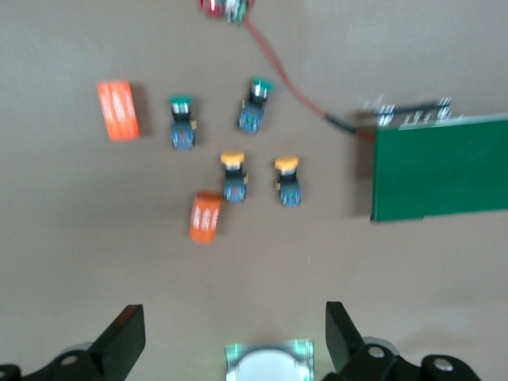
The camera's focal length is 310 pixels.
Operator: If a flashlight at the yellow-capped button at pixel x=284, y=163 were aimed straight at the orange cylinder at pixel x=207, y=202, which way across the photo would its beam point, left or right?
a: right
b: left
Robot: b
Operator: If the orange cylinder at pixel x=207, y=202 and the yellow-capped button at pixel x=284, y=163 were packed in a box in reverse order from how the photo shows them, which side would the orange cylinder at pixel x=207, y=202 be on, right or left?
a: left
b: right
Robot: b
